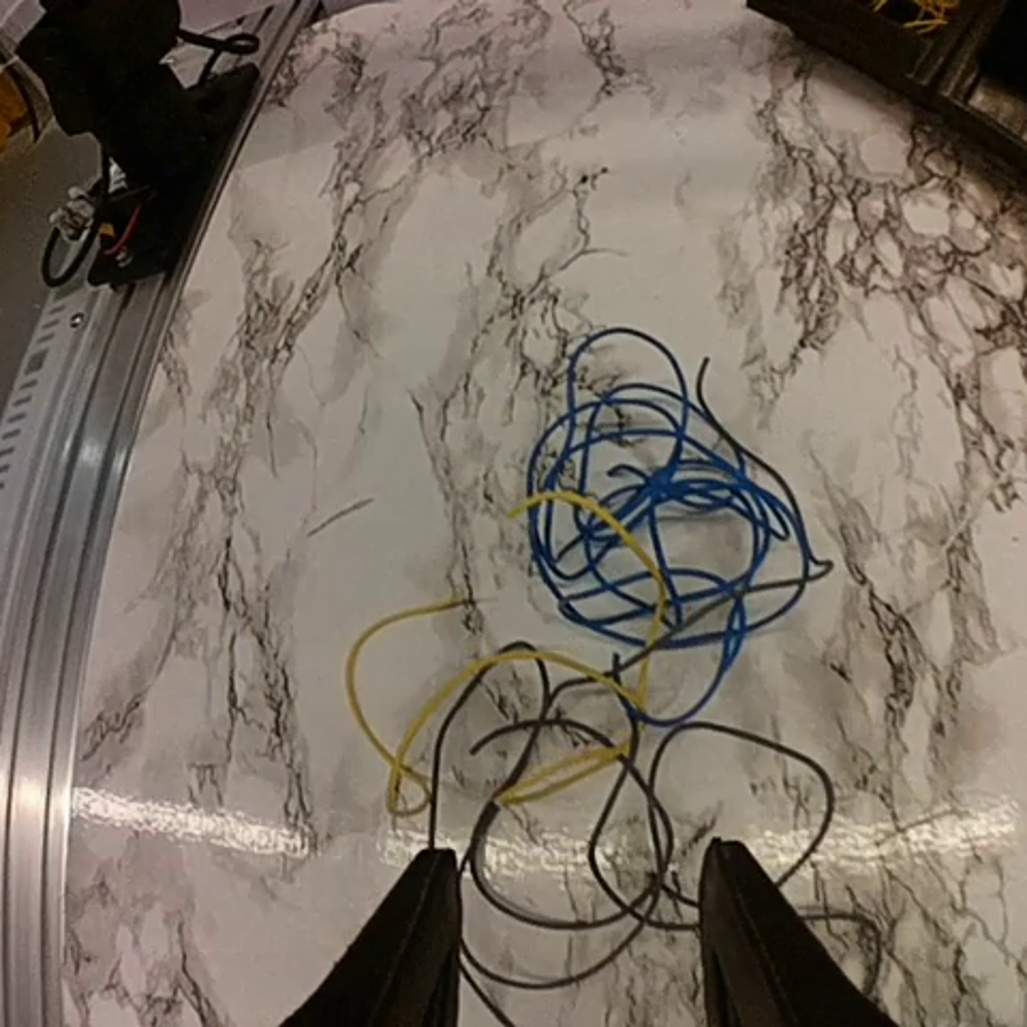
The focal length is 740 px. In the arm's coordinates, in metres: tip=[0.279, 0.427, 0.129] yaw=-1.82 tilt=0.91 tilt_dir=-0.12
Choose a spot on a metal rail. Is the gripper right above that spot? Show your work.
Metal rail: at (9, 675)
Going straight down, the gripper lands at: (648, 855)
Error right in the picture ≈ -0.288 m
Error up in the picture ≈ 0.055 m
Picture right, in the arm's axes = (cos(yaw), sin(yaw)) = (cos(-1.82), sin(-1.82)) = (-0.247, -0.969)
Picture up, in the arm's axes = (-sin(yaw), cos(yaw)) = (0.969, -0.247)
Move = error right × picture right + error up × picture up = -0.288 × (-0.247, -0.969) + 0.055 × (0.969, -0.247) = (0.124, 0.265) m
Target = tip + move = (0.279, 0.427) + (0.124, 0.265) = (0.403, 0.692) m
Length of the move = √(0.124² + 0.265²) = 0.293 m
Lined up (within 0.02 m)? 0.293 ≥ 0.02, so no
